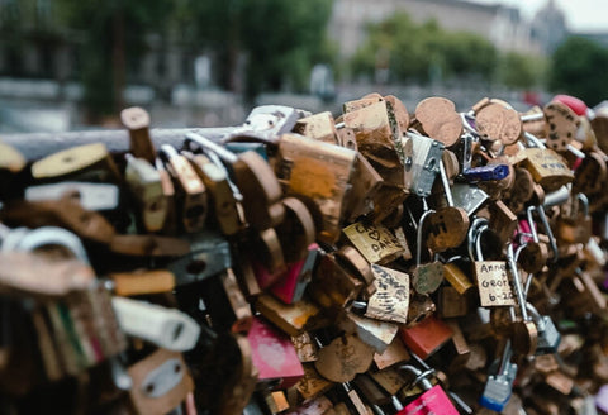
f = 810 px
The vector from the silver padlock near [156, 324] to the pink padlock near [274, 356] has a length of 10.8 cm.
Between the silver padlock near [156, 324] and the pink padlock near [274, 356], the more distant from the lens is the pink padlock.
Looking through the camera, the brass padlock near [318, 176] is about 42.4 cm away.
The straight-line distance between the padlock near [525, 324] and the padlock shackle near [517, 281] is 2.9 cm.
